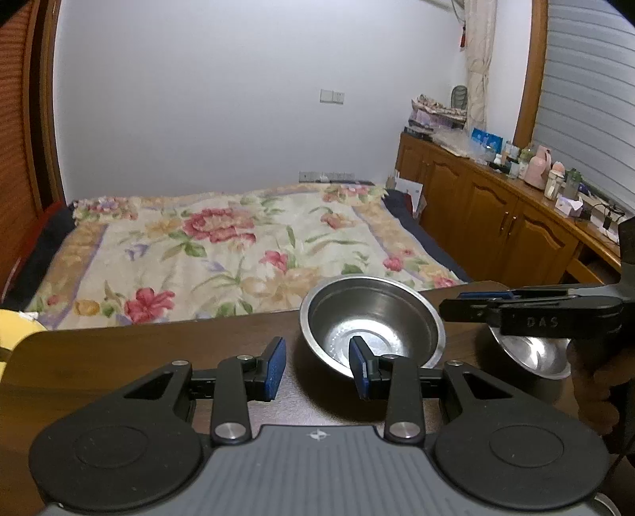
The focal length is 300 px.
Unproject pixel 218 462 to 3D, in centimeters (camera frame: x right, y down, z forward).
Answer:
(-2.1, 3.8, 4.9)

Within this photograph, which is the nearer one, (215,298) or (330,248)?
(215,298)

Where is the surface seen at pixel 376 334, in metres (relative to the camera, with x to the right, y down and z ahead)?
(0.056, 0.058, 0.289)

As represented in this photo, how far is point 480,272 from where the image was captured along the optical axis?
1448 mm

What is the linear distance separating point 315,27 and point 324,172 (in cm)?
105.7

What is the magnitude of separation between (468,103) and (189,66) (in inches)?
71.89

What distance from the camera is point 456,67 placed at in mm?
1704

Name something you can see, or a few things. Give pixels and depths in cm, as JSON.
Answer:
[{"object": "floral bed", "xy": [218, 246], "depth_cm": 87.2}, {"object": "steel bowl", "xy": [373, 318], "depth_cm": 29.8}, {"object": "tabletop", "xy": [159, 345], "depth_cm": 24.9}]

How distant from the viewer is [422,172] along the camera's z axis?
1.842 meters

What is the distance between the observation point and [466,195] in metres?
1.480

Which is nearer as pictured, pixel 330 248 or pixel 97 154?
pixel 330 248

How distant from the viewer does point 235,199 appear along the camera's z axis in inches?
46.77

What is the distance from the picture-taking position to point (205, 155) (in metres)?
1.703

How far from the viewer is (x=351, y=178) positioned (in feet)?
6.976

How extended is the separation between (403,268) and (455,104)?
1774 mm

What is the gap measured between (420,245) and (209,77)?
1.546m

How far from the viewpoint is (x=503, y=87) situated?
4.548ft

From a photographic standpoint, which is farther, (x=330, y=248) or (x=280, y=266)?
(x=330, y=248)
